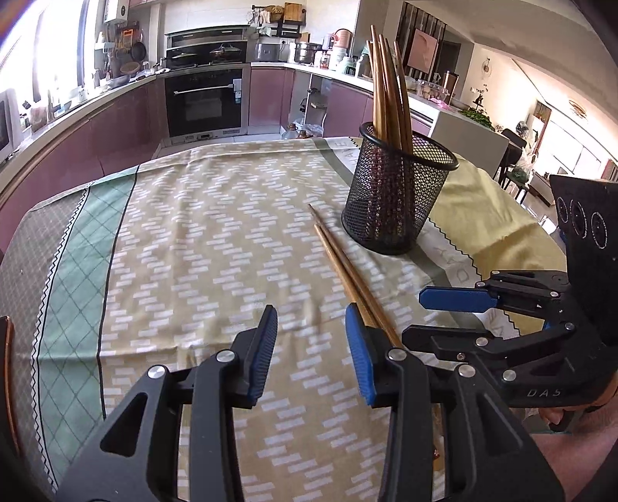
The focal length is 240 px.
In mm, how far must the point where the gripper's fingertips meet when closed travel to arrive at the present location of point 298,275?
56

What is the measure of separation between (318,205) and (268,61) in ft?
7.940

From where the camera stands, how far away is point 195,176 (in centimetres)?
26.3

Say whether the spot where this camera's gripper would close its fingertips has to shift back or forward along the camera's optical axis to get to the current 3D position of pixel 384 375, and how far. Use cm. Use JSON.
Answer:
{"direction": "back", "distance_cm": 6.0}

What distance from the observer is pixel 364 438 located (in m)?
0.104

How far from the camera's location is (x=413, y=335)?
12.4 centimetres

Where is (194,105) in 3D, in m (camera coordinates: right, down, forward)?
(-1.102, -1.370, 1.763)

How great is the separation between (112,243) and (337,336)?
0.222m

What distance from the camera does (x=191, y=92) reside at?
1.644 metres

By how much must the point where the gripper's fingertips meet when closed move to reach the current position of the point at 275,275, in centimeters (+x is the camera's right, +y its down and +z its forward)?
(-2.7, -1.6, 5.0)

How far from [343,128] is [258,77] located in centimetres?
134.1

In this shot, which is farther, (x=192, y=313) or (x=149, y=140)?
(x=149, y=140)

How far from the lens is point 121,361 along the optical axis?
0.107 metres

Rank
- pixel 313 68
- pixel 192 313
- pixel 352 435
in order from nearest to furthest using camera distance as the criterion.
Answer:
pixel 352 435 < pixel 192 313 < pixel 313 68

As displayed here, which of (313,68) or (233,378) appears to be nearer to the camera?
(233,378)

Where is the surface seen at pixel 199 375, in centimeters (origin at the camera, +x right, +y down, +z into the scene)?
(-3.7, 4.1, 6.4)

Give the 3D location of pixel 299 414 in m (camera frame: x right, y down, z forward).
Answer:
(-0.006, 0.094, 0.113)

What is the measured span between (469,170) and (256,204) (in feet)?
1.536

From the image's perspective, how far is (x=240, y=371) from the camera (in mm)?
72

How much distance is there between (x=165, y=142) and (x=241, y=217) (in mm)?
2385

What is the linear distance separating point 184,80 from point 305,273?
92.74 inches

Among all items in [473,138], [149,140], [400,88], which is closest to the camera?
[400,88]

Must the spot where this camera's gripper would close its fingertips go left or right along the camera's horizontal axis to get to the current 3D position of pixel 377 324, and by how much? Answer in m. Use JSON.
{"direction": "right", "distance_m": 0.047}

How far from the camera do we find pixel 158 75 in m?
1.352

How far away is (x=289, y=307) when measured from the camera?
163 millimetres

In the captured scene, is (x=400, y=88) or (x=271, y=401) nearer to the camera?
(x=271, y=401)

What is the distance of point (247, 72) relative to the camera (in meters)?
1.706
